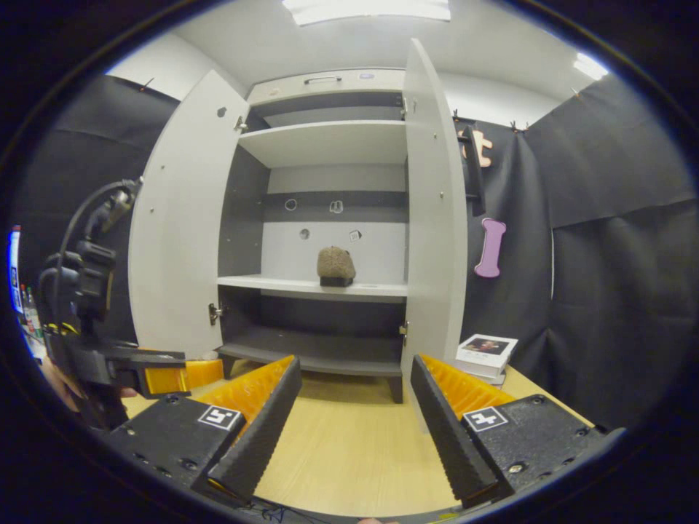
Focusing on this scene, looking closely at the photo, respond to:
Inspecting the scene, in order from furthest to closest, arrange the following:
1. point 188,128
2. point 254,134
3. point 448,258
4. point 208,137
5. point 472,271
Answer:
point 472,271 → point 254,134 → point 208,137 → point 188,128 → point 448,258

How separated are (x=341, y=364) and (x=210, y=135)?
67.7 centimetres

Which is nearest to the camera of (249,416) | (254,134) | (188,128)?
(249,416)

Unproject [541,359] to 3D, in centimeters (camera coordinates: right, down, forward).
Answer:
(97.7, 56.2, 77.4)

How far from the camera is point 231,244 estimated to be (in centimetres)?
60.4

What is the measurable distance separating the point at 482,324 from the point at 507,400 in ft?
3.287

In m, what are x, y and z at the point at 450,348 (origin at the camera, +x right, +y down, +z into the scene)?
(0.101, 0.099, 0.204)

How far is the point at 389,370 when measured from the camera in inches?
16.30

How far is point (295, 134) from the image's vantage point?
1.776ft

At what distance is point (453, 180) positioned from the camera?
0.685 ft

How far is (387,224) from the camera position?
28.71 inches

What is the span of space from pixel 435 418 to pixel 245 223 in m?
0.728

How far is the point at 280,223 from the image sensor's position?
792 mm

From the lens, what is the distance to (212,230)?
1.639ft

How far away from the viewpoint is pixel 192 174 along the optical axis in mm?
390

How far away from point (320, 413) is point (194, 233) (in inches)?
20.78

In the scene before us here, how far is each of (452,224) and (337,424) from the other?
18.22 inches

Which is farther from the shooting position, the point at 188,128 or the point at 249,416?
the point at 188,128

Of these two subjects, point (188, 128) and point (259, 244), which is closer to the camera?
point (188, 128)

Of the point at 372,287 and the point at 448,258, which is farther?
the point at 372,287

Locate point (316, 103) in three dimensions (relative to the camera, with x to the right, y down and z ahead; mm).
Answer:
(-108, -565, 564)

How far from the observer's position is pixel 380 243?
732 millimetres

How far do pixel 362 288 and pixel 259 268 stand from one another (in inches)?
18.54
